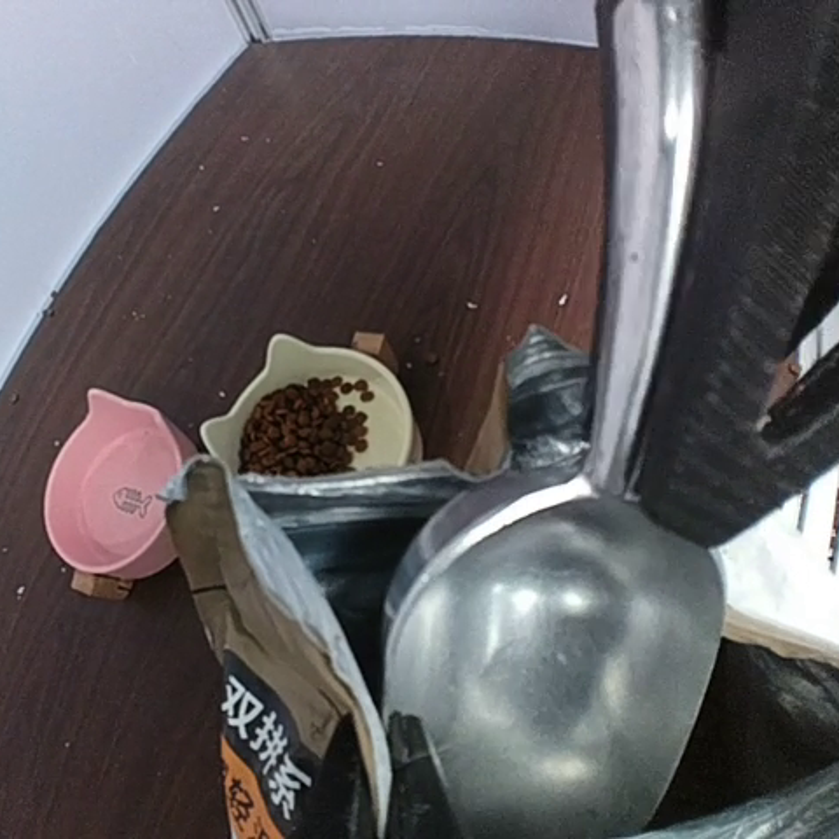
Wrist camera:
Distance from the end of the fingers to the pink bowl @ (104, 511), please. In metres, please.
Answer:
~0.381 m
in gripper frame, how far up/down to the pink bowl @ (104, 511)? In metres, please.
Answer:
0.135 m down
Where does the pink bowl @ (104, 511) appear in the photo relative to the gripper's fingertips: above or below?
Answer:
above
